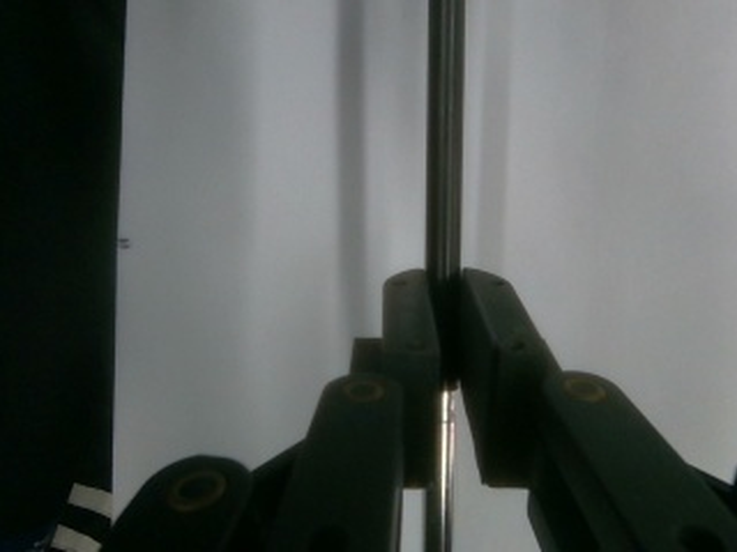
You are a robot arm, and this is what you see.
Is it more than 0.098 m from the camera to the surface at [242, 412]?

Yes

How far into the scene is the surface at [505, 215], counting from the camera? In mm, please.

153 mm

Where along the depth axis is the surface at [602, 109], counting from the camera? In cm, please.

15.5 cm

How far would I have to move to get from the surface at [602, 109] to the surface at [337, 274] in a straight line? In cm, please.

9.9 cm

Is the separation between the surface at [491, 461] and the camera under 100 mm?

Yes

